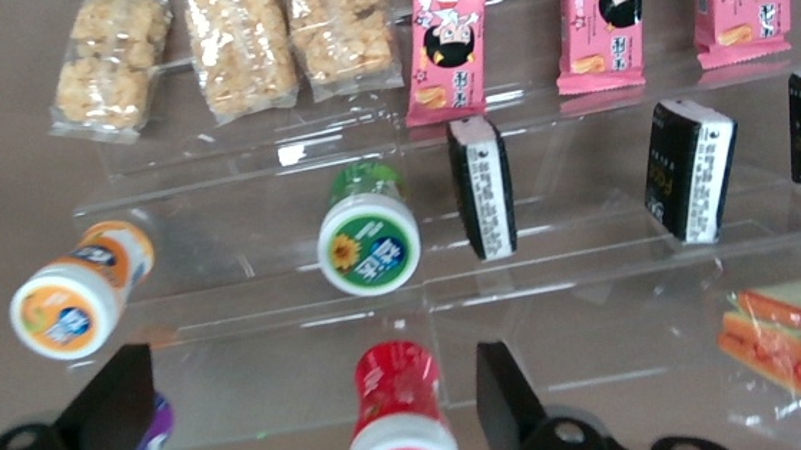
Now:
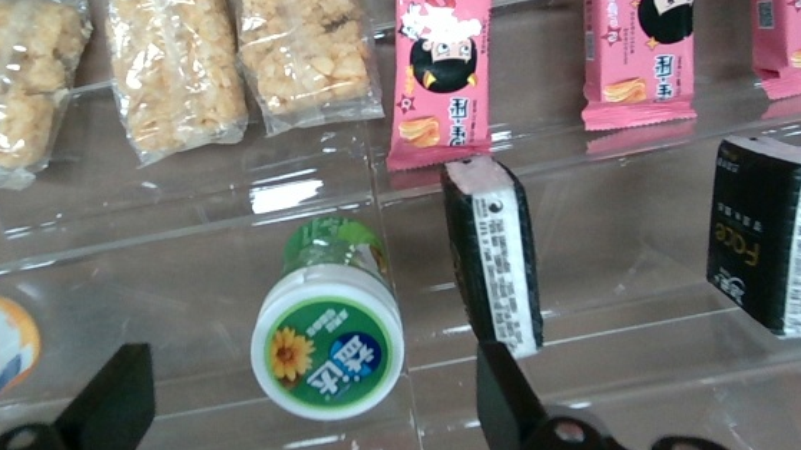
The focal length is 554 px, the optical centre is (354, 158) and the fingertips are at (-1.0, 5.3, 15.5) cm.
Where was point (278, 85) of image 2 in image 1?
[323, 62]
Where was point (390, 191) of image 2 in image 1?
[409, 142]
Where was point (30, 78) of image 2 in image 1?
[131, 58]
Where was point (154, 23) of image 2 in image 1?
[224, 14]
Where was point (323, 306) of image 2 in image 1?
[366, 220]
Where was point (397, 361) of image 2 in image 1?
[415, 257]
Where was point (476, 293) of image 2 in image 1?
[470, 214]
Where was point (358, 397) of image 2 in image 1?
[389, 280]
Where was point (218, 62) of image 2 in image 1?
[276, 44]
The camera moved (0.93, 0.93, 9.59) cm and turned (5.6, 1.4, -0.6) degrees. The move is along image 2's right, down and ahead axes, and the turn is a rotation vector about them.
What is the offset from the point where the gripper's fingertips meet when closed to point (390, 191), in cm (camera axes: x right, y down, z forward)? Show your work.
Match in image 1: (409, 142)
Lens distortion: small
Without the rotation = (409, 142) rotated by (-5.6, -1.4, 0.6) degrees = (395, 197)
Parallax in y = 197 - 191 = 6 px, too small to triangulate
Depth by eye ≈ 29.3 cm
Right of the camera = (x - centre x) × depth / focal length = (390 - 354) × 29.3 / 554 = 1.9 cm
Down from the camera = (y - centre y) × depth / focal length = (191 - 158) × 29.3 / 554 = 1.7 cm
Offset = (right, down, depth) - fingertips = (1.9, 1.7, 29.3) - (-1.0, 5.3, 15.5) = (2.9, -3.6, 13.8) cm
Between the fingers? no
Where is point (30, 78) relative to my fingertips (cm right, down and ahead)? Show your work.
Match in image 1: (131, 58)
Lens distortion: small
Without the rotation = (131, 58) rotated by (-5.6, -1.4, 0.6) degrees = (119, 110)
Parallax in x = 119 - 30 = 89 px
Pixels from centre = 119 - 354 = -235 px
Depth = (focal length × move right - pixels from centre × move ahead) / parallax = (554 × 0.93 - (-235) × 9.59) / 89 = (515.22 - (-2253.65)) / 89 = 2768.87 / 89 = 31.1 cm
Right of the camera ≈ -18.4 cm
Down from the camera ≈ -4.6 cm
Offset = (right, down, depth) - fingertips = (-18.4, -4.6, 31.1) - (-1.0, 5.3, 15.5) = (-17.4, -9.9, 15.6) cm
Between the fingers? no
